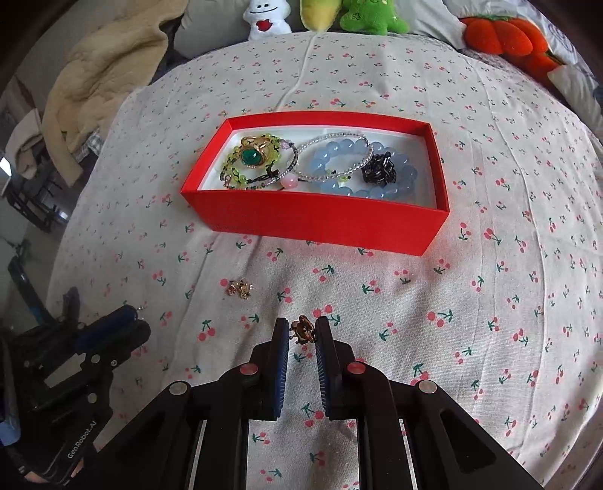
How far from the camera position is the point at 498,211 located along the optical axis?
5.99 inches

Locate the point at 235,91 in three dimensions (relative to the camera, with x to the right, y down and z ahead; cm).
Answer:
(-10.9, -28.3, 28.9)

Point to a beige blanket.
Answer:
(101, 71)

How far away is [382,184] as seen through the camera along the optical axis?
0.469ft

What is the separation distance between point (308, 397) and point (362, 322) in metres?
0.061

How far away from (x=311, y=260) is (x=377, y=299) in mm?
54

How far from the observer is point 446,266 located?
14.6cm

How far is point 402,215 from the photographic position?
4.70 inches

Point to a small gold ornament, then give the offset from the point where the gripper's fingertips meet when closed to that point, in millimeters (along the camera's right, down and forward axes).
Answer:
(302, 329), offset (-1, -1, -3)

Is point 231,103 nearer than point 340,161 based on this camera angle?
No

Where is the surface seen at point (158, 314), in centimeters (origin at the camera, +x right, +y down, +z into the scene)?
(-12.6, 4.3, 17.3)

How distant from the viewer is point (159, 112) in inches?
13.70

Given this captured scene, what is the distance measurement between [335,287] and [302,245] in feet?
0.135

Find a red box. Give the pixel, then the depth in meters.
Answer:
[316,222], 0.149 meters

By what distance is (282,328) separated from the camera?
0.107 meters

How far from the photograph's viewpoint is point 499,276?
0.133 m

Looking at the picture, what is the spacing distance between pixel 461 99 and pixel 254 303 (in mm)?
376

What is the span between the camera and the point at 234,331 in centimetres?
15.9

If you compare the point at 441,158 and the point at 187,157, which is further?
the point at 187,157
